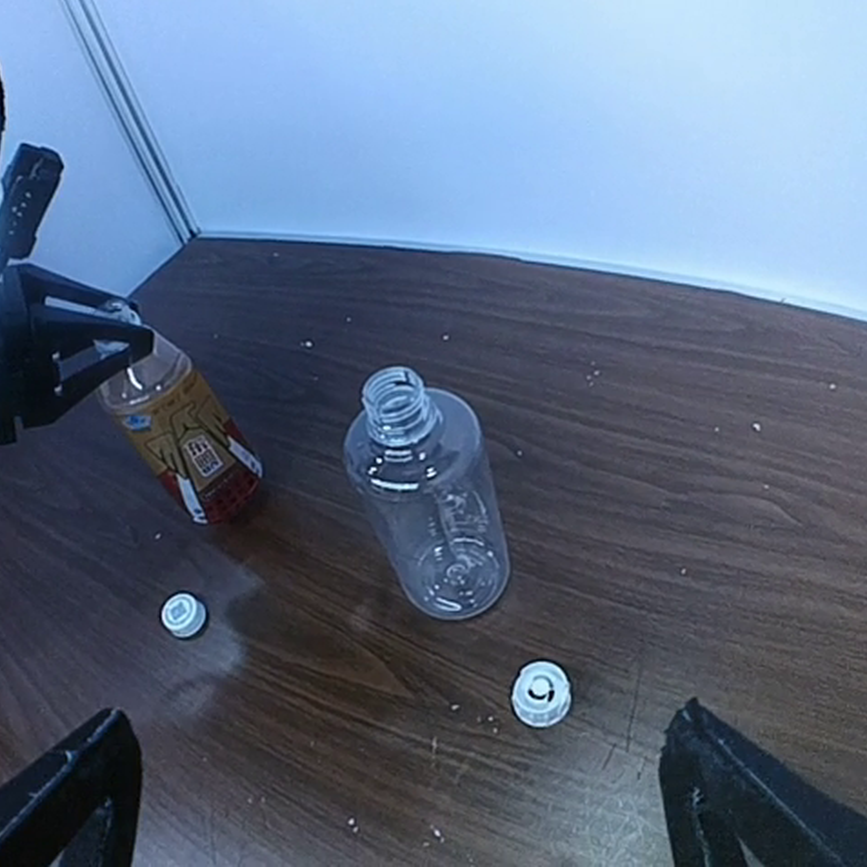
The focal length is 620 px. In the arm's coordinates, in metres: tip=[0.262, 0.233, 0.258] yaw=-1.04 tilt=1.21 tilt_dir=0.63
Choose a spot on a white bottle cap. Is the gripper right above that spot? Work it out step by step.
White bottle cap: at (542, 698)
Spot straight below the gripper: (525, 859)
Error right in the picture ≈ 0.018 m
Error up in the picture ≈ 0.084 m
Picture right, in the arm's axes = (cos(yaw), sin(yaw)) = (cos(-1.04), sin(-1.04)) = (0.506, -0.862)
Picture up, in the arm's axes = (-sin(yaw), cos(yaw)) = (0.862, 0.506)
Move = error right × picture right + error up × picture up = 0.018 × (0.506, -0.862) + 0.084 × (0.862, 0.506) = (0.082, 0.027) m
Goal = tip + move = (0.262, 0.233) + (0.082, 0.027) = (0.344, 0.260) m
Distance to move = √(0.082² + 0.027²) = 0.086 m
Lined up (within 0.02 m)? 0.086 ≥ 0.02, so no
